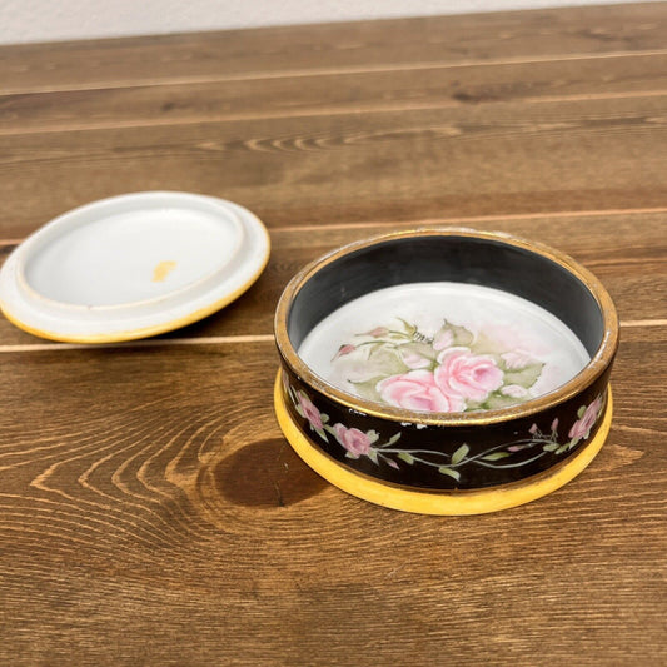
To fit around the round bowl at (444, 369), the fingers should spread 12.0 centimeters.
